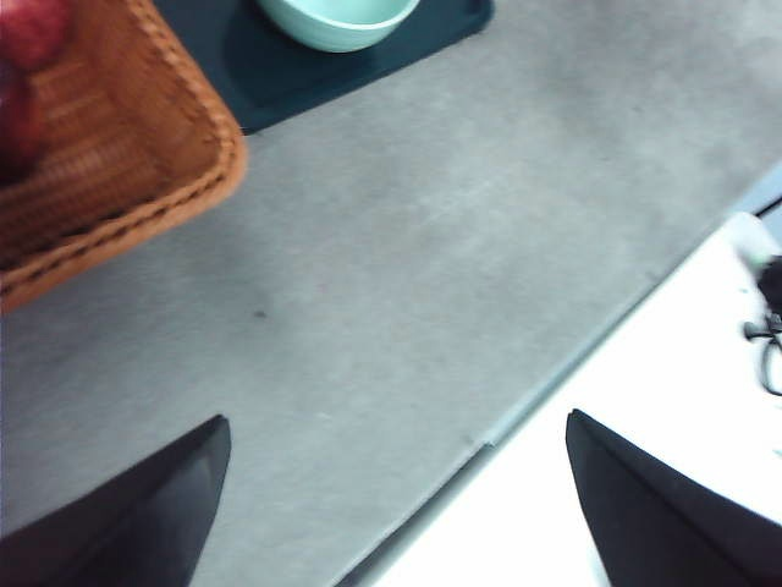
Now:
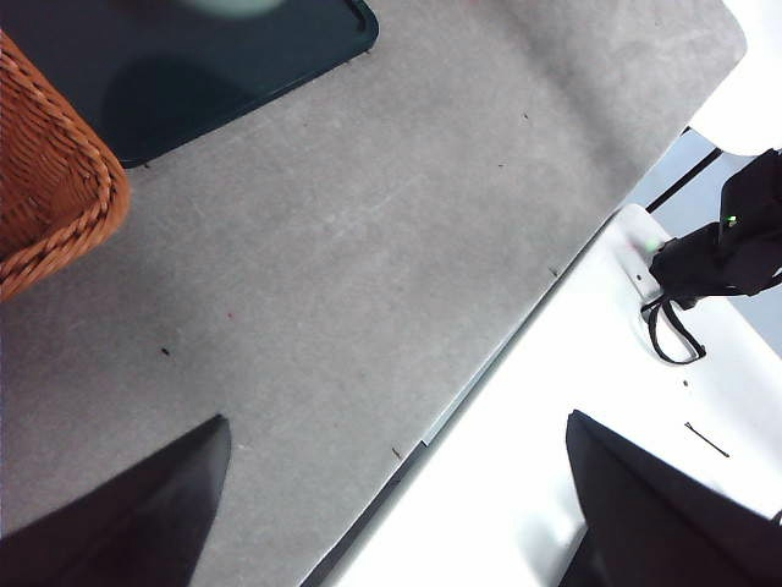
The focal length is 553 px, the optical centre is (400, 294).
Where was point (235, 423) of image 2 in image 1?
[316, 392]
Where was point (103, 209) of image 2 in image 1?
[222, 173]
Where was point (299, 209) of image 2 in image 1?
[397, 188]
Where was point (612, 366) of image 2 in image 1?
[703, 382]
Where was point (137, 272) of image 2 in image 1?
[241, 235]
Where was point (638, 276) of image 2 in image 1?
[743, 290]
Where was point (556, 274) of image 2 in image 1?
[653, 278]
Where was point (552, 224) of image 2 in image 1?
[654, 226]
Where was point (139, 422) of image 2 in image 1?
[232, 378]
